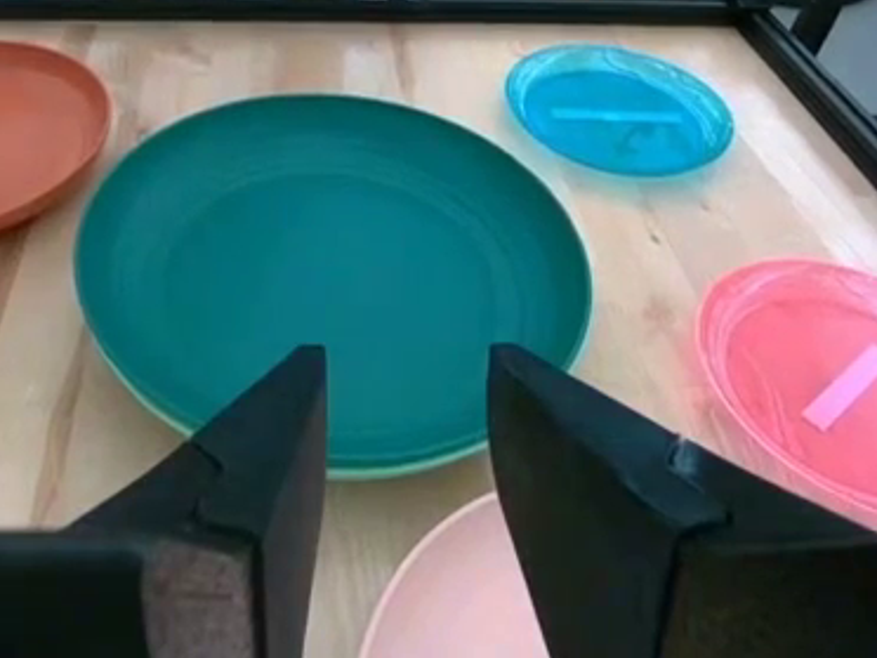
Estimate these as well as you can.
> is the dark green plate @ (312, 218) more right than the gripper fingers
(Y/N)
N
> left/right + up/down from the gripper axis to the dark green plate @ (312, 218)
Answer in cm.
2.0 cm left and 7.9 cm down
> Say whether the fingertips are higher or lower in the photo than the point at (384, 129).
lower
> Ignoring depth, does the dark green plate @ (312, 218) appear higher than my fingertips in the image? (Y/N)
Y
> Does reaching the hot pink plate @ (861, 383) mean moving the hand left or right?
right
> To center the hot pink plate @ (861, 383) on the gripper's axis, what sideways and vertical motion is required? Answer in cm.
25.1 cm right and 13.8 cm down
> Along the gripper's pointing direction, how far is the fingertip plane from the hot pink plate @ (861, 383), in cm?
22.8 cm
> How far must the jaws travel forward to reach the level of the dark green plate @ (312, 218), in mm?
305 mm
